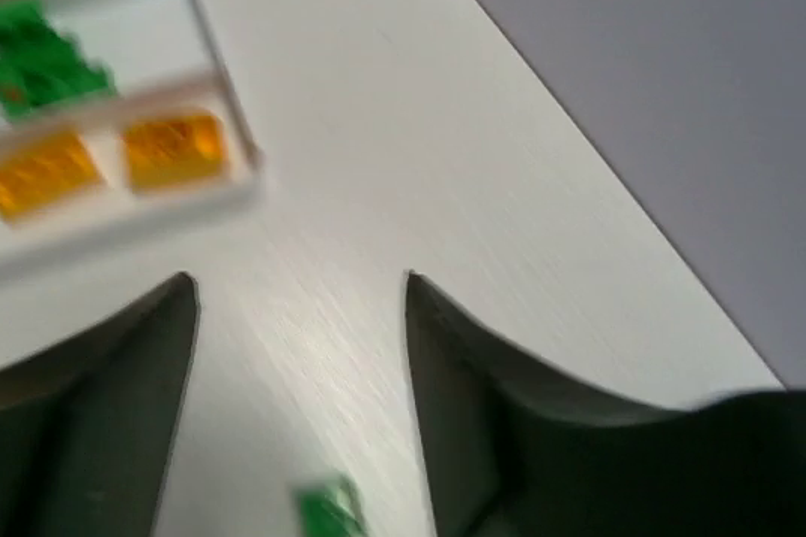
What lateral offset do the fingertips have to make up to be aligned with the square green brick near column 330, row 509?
9 millimeters right

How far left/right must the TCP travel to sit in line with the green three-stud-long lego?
183 millimeters left

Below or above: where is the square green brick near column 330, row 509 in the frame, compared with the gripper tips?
below

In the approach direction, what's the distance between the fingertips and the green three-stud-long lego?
237 millimeters

